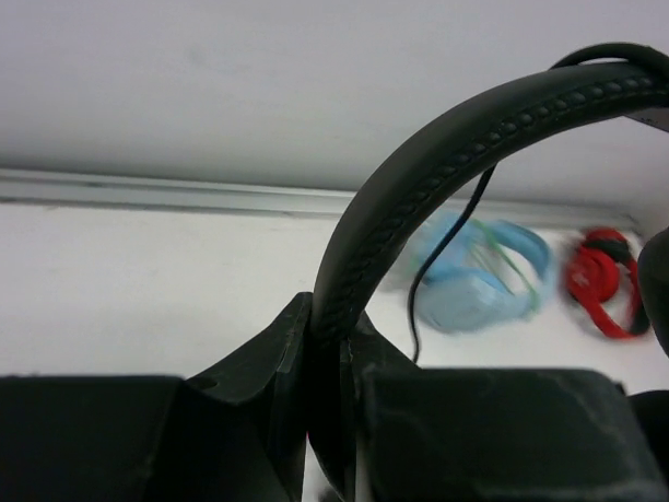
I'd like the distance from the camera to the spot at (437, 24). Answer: 43.2 cm.
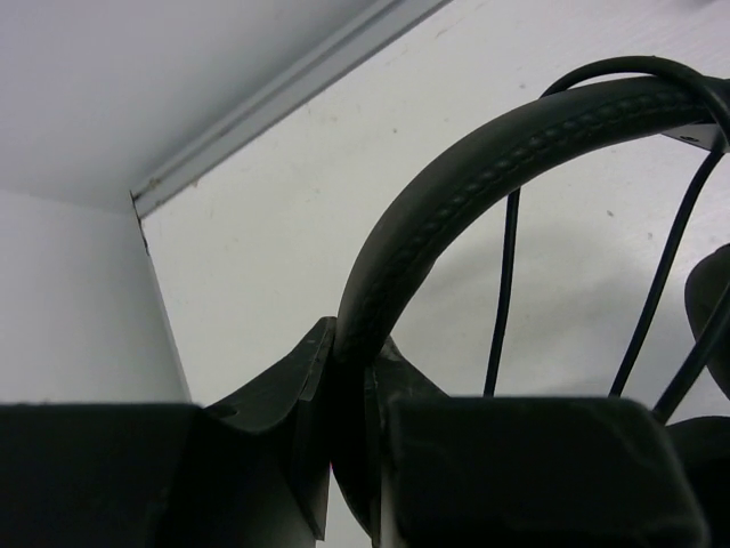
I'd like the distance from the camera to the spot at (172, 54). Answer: 41.0 cm.
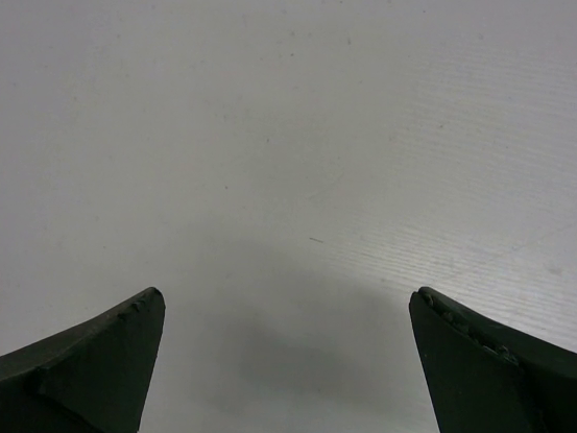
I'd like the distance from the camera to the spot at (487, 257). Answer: 25.5 cm.
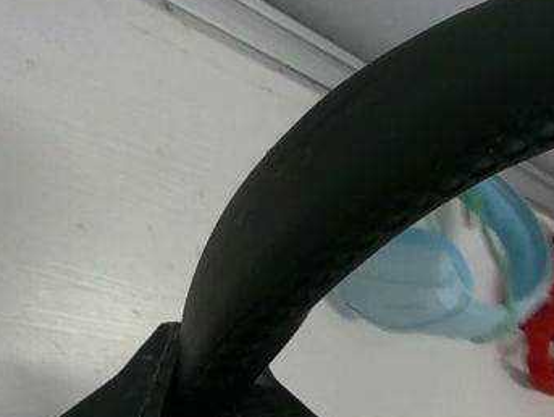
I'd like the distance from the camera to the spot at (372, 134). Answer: 9.4 cm.
